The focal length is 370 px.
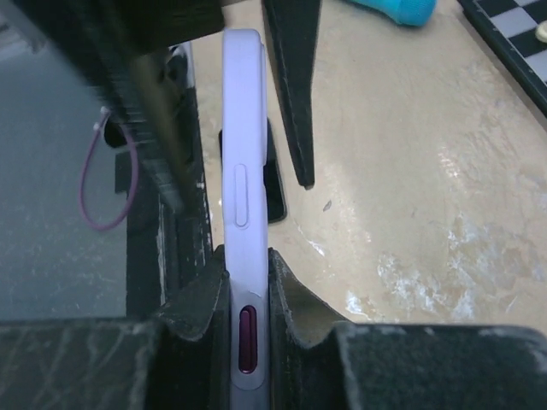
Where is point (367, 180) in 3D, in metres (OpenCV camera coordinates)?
(0.106, -0.027, 0.425)

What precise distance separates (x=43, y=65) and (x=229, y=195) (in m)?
0.726

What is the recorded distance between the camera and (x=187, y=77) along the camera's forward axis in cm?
55.2

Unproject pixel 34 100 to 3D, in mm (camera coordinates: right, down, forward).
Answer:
(-413, -181, 617)

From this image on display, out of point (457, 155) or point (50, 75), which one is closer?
point (457, 155)

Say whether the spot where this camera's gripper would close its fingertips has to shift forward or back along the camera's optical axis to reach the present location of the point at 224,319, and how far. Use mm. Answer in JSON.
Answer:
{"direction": "back", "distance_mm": 64}

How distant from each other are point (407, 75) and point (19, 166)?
581mm

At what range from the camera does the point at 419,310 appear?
359mm

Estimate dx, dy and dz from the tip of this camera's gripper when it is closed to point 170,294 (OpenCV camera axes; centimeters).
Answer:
(-10.8, 7.4, 26.9)

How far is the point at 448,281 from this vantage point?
0.364 metres

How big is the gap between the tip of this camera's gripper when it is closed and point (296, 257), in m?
0.264

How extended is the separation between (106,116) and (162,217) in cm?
20.9

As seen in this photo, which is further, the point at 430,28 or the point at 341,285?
the point at 430,28

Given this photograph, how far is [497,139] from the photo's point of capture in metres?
0.410

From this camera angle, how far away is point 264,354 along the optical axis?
0.099 m

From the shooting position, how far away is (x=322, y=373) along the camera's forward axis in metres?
0.044

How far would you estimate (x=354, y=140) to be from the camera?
0.450 m

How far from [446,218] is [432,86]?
0.558 ft

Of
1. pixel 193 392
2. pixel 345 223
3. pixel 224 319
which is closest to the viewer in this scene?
pixel 193 392

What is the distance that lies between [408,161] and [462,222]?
0.287 feet

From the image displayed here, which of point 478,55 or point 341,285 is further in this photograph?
point 478,55

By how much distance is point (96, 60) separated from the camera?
4.34 inches

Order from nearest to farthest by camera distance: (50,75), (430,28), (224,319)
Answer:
(224,319)
(430,28)
(50,75)

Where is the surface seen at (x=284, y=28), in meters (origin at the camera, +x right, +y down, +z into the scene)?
(0.003, -0.054, 0.114)

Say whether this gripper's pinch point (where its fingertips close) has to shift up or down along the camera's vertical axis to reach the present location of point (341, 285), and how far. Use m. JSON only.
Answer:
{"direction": "down", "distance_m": 0.055}

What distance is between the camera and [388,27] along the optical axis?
1.665ft

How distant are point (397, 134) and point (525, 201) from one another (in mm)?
146
